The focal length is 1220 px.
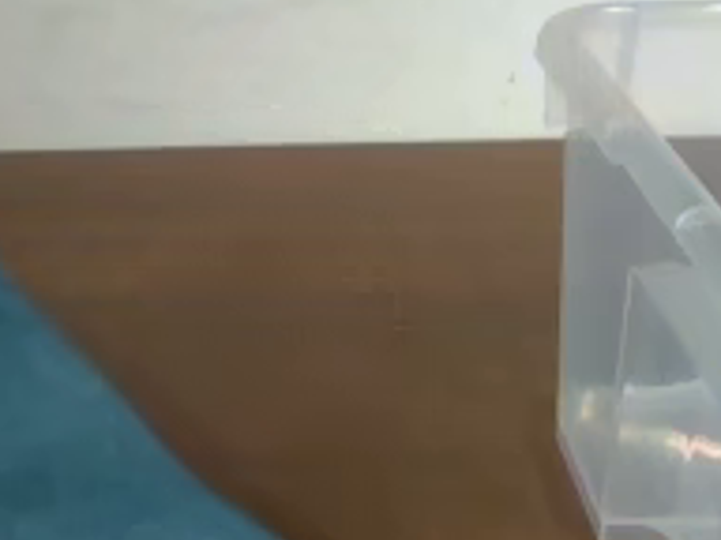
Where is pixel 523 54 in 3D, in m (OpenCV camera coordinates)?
(0.078, -0.106, 0.625)

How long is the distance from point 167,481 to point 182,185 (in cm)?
29.4

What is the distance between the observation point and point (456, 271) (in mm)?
522

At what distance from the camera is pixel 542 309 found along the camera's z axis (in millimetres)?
497

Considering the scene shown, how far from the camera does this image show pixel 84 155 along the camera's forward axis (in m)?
0.619

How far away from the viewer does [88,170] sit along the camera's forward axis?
1.968 feet

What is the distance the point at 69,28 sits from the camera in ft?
1.949

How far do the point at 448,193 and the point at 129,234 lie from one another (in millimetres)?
152

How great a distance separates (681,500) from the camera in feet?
1.144

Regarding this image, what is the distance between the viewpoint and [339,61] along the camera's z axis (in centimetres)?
61.7

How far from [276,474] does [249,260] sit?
0.149 metres

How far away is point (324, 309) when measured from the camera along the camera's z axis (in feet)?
1.606

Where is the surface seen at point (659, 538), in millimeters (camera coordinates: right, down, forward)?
(86, 79, 374)

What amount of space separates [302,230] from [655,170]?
283 millimetres

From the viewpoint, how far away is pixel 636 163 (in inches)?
11.30

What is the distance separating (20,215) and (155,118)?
0.325ft

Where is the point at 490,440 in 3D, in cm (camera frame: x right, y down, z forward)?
(4.2, 5.7, 41.9)
